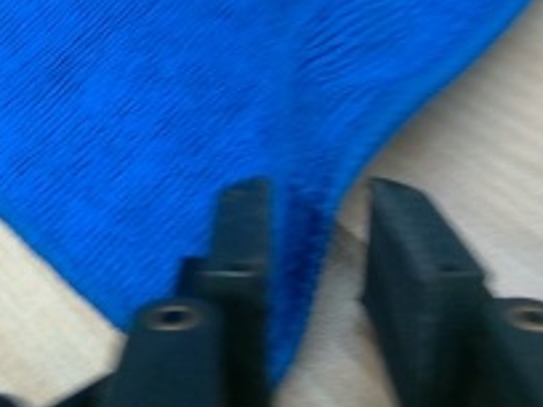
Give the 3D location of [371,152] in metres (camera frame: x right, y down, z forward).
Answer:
(0.018, -0.009, 0.102)

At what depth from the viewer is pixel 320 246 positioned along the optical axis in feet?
0.322

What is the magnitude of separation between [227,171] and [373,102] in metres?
0.032

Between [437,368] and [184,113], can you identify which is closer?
[437,368]

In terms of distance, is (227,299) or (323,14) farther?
(323,14)

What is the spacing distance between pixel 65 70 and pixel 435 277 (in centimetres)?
11.4

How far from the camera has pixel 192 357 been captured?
6.3 centimetres

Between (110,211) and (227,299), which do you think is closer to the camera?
(227,299)

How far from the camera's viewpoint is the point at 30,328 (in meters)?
0.126

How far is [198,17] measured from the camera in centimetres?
14.8

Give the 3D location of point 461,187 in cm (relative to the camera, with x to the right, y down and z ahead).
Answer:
(4.2, -0.4, 12.6)

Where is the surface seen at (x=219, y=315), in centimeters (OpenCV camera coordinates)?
(-0.6, 1.4, 7.1)

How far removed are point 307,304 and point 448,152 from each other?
0.052 m

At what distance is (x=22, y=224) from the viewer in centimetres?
13.5

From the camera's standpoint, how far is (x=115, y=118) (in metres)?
0.140

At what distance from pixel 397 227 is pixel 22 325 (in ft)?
0.290

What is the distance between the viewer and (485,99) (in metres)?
0.133

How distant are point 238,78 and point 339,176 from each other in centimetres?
4.4

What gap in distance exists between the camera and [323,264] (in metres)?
0.104

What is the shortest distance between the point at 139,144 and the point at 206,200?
0.032 metres

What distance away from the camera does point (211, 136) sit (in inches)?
5.01

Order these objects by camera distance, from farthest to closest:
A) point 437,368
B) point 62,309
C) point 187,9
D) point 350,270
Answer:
point 187,9 > point 62,309 > point 350,270 > point 437,368

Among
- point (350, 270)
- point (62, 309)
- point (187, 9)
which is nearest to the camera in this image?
point (350, 270)
